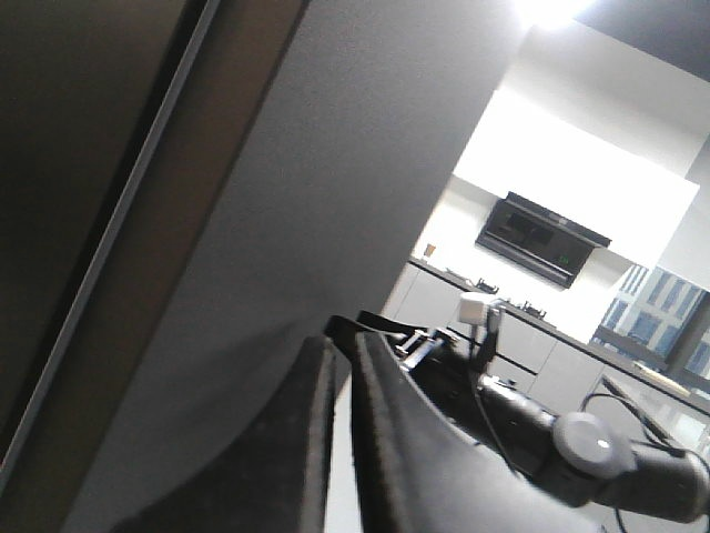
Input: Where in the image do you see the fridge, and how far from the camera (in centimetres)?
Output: (333, 166), 57 centimetres
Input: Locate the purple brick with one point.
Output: Purple brick not found.
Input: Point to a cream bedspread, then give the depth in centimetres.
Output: Not visible.
